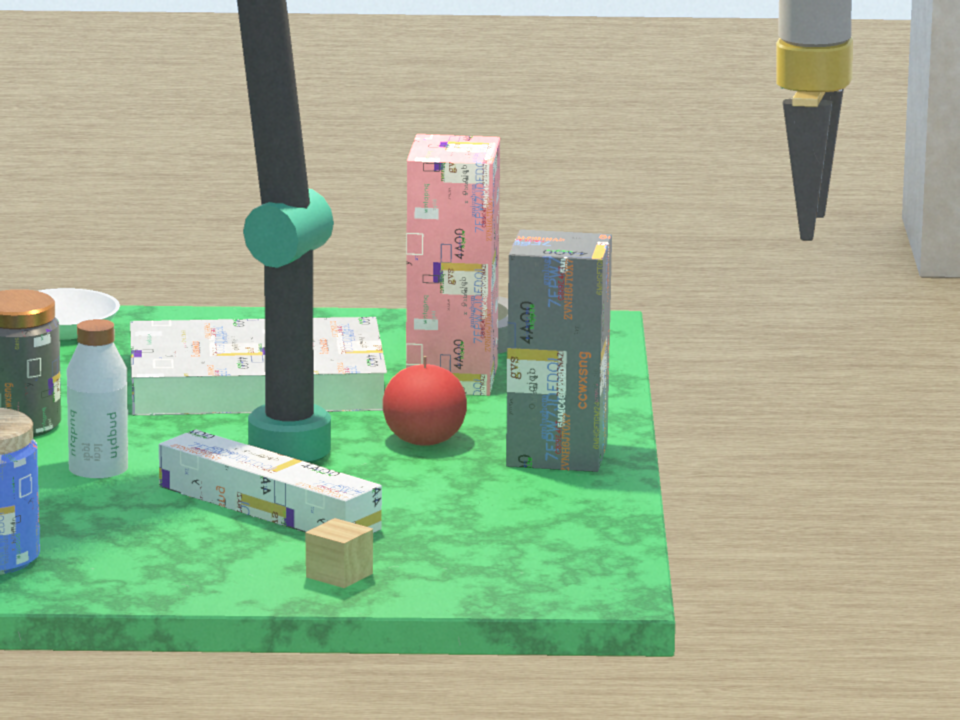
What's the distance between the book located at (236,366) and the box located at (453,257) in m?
0.21

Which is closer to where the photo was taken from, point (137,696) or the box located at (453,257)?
box located at (453,257)

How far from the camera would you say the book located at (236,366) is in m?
3.65

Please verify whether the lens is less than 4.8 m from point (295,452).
yes

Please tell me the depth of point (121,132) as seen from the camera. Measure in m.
7.29

